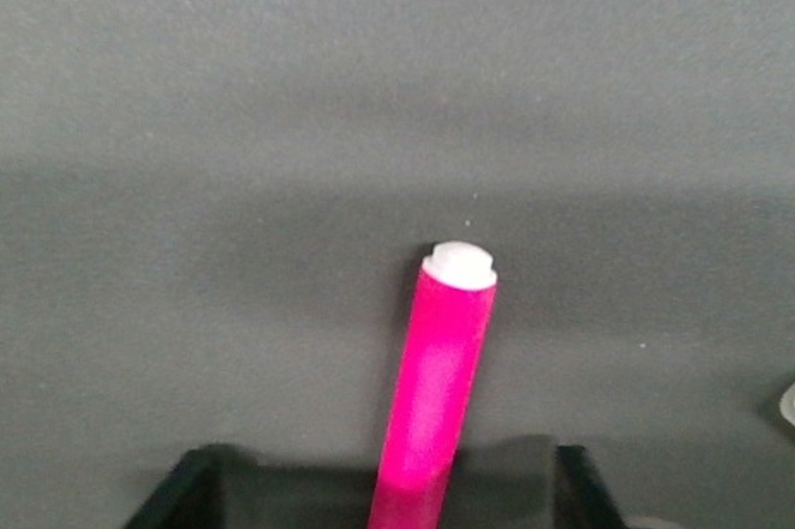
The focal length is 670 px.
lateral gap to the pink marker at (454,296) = 15 millimetres right
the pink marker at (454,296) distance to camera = 127 millimetres
